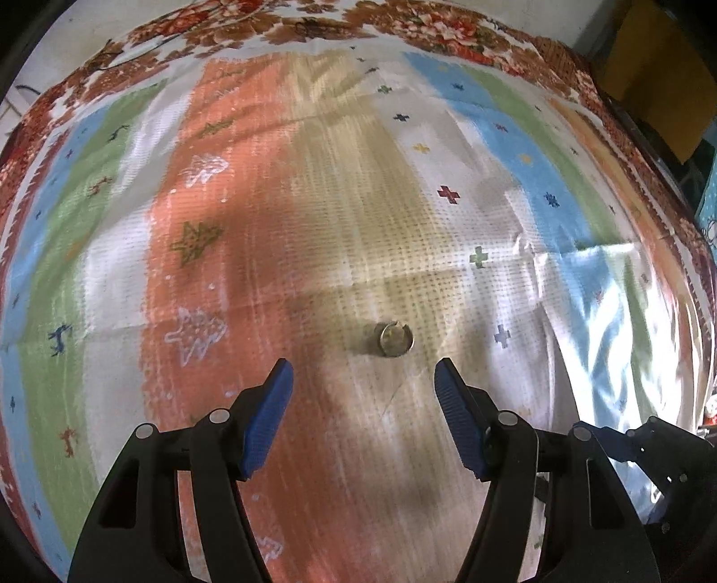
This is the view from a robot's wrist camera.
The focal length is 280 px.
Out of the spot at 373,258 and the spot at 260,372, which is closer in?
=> The spot at 260,372
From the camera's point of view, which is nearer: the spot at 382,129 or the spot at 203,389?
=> The spot at 203,389
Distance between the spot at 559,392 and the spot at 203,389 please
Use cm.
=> Roughly 23.6 centimeters
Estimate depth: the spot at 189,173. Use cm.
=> Roughly 17.7 centimeters
